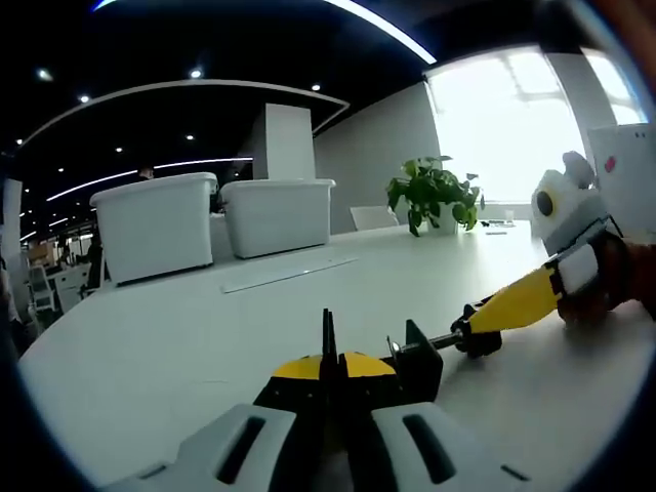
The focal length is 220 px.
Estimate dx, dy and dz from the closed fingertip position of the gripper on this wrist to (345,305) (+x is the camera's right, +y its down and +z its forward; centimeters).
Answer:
(1.6, 1.4, 12.0)

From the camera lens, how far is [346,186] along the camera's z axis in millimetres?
3683

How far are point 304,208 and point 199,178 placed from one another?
14.52 inches

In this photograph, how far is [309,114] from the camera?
294.4cm

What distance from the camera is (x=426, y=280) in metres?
0.297

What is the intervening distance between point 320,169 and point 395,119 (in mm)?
2062

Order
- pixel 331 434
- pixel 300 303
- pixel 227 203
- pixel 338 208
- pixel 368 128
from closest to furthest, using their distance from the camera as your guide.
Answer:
pixel 331 434, pixel 300 303, pixel 227 203, pixel 368 128, pixel 338 208

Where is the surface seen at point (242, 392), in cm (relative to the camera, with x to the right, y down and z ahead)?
(-6.1, 9.4, 11.0)

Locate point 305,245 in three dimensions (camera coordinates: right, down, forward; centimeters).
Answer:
(-10.3, -1.6, 77.3)

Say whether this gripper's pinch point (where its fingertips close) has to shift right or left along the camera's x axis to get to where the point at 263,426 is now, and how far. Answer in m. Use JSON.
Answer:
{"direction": "left", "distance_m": 0.018}

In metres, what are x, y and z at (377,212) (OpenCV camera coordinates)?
(0.321, -0.278, 1.578)

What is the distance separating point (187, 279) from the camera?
440mm

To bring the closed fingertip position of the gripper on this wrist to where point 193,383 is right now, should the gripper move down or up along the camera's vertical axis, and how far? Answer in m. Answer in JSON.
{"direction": "down", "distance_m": 0.048}

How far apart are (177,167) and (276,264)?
516.8 centimetres

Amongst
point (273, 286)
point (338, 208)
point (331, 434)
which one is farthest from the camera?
point (338, 208)

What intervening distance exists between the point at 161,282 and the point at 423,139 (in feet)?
9.372

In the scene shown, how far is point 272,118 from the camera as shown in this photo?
2588 mm

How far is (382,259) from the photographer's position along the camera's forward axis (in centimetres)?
46.8

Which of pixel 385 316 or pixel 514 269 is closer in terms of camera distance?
pixel 385 316

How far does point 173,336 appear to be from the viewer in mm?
174

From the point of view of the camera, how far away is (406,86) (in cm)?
225.7

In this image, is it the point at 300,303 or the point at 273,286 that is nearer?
the point at 300,303

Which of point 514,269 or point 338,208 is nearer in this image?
point 514,269

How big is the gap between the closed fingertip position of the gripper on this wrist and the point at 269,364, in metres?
0.063

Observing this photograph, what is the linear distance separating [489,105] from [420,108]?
944 mm

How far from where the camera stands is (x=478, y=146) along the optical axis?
5.869 ft

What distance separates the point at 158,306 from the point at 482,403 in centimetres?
41.3
